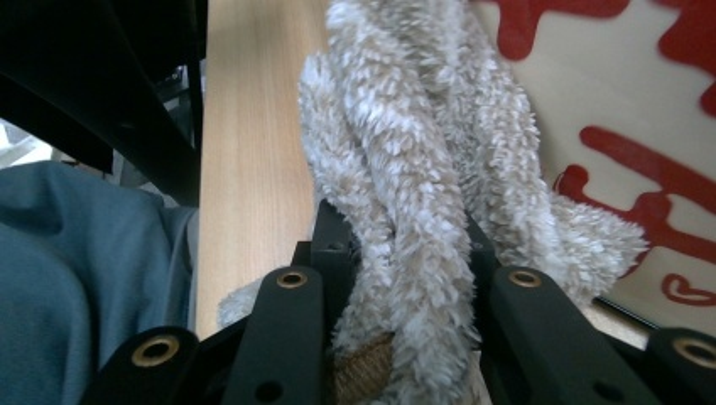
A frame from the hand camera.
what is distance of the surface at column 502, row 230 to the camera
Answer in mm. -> 91
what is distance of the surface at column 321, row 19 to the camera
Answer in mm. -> 256
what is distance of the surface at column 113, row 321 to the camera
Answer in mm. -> 204
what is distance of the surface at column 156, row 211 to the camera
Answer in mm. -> 248
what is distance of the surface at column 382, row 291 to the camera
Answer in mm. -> 77
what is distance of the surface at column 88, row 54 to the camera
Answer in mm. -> 261
